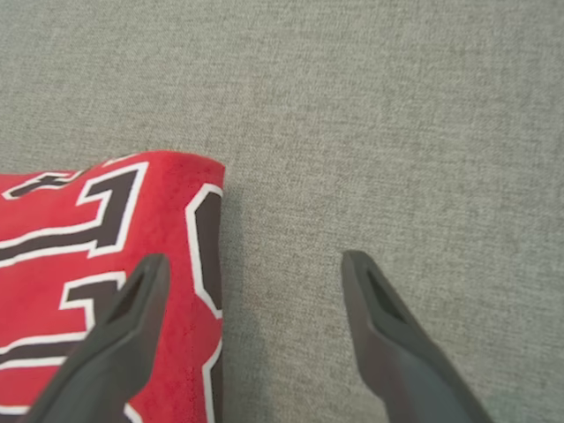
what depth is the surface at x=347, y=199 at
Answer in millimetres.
148 mm
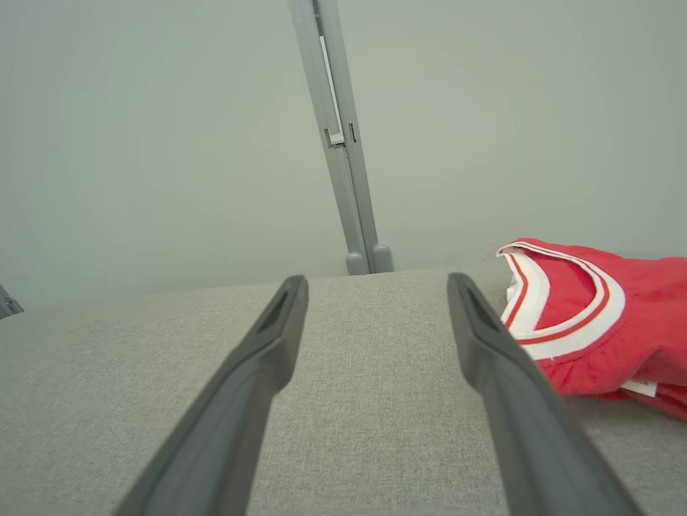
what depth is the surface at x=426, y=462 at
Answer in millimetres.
218 mm
